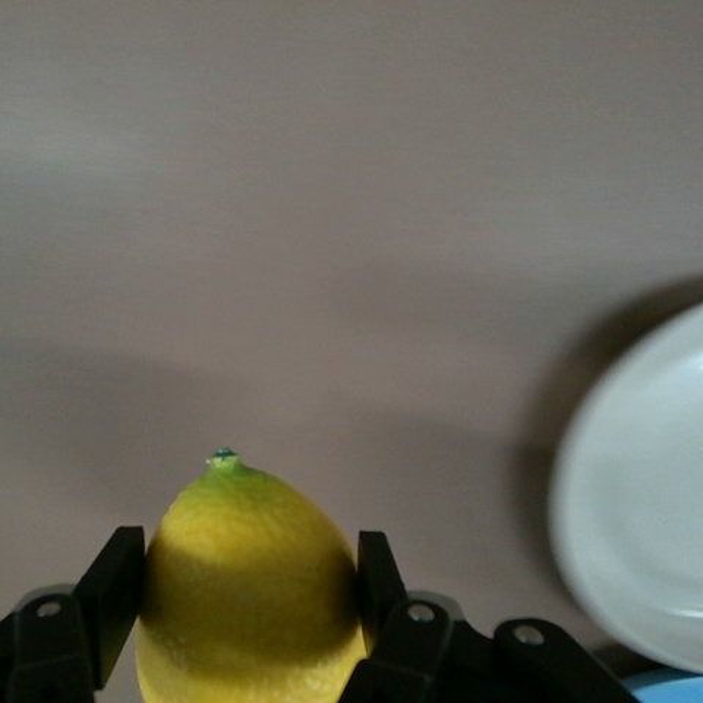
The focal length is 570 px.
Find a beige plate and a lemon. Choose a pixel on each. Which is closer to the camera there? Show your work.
Beige plate: at (670, 491), depth: about 27.5 cm
Lemon: at (248, 586), depth: about 12.9 cm
Compare the depths: 12.9 < 27.5
Closer: lemon
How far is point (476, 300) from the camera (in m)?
0.267
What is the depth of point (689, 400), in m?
0.265
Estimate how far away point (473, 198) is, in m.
0.258
